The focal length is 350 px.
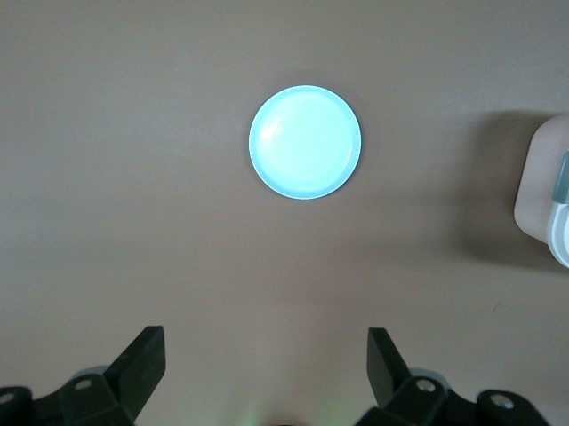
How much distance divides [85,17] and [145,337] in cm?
65.4

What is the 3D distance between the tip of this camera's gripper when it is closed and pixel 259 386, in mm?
589

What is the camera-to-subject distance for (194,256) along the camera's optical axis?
0.643 metres

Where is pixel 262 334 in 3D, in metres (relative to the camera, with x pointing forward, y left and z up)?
(0.660, 0.047, -0.226)

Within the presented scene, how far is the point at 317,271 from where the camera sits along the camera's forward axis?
24.76 inches

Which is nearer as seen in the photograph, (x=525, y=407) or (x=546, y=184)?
(x=525, y=407)

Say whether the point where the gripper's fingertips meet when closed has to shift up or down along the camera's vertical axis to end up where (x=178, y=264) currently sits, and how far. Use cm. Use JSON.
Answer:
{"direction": "down", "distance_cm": 2.9}

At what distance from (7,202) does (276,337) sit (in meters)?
0.575

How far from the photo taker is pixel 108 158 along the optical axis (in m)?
0.622

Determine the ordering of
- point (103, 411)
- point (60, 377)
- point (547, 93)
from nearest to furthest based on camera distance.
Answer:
point (103, 411), point (547, 93), point (60, 377)

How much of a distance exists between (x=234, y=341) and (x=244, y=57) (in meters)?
0.519

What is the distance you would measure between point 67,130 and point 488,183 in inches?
29.37

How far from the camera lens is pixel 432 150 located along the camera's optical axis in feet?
1.886

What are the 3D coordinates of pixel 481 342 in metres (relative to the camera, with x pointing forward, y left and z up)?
(0.628, -0.357, -0.231)

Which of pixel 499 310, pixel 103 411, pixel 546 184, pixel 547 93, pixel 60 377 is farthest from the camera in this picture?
pixel 60 377

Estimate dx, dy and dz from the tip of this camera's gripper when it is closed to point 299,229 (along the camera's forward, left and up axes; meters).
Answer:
(0.453, -0.031, 0.040)

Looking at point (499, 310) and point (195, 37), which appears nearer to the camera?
point (195, 37)

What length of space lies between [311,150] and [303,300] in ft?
0.901

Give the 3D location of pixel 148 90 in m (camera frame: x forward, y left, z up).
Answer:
(0.594, 0.242, 0.219)

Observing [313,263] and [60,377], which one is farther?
[60,377]

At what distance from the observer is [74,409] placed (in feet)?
0.307

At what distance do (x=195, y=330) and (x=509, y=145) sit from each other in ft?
2.142

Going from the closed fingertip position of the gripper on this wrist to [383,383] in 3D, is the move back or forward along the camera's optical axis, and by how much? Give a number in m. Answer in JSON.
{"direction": "back", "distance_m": 0.037}

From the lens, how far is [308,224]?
24.20 inches

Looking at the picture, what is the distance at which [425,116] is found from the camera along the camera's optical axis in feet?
1.857

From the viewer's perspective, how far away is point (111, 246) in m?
0.652

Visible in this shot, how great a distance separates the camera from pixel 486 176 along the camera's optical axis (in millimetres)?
575
